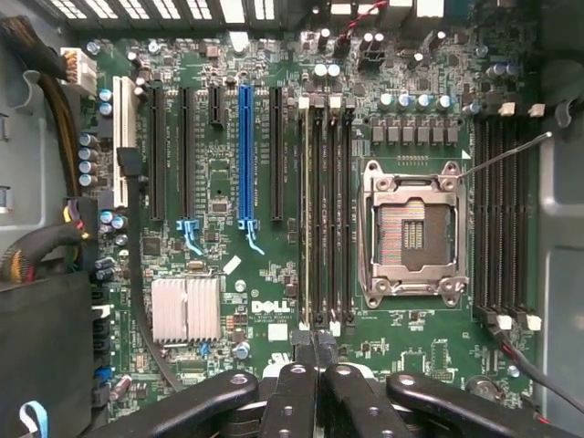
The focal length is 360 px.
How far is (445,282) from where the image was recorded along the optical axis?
247 millimetres

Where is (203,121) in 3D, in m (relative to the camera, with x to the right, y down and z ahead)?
(-0.060, -0.071, 0.249)

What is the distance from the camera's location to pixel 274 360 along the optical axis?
0.827 ft

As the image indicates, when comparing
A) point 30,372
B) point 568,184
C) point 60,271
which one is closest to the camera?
point 30,372

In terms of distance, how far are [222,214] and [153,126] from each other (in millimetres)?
75

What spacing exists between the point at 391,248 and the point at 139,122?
0.640 ft

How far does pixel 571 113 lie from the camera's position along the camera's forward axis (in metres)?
0.231

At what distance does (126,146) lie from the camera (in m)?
0.233

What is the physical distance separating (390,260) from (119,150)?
192 millimetres

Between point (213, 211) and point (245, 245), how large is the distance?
0.032 meters

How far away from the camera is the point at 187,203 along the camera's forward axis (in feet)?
0.786

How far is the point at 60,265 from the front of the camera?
21.5cm

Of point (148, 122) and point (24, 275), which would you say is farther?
point (148, 122)

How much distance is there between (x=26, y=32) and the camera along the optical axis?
179 mm

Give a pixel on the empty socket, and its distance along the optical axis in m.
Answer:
(412, 234), 0.251 m

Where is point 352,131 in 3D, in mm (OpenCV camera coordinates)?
(43, -64, 250)

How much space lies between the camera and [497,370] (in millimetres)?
257

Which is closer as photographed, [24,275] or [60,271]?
[24,275]
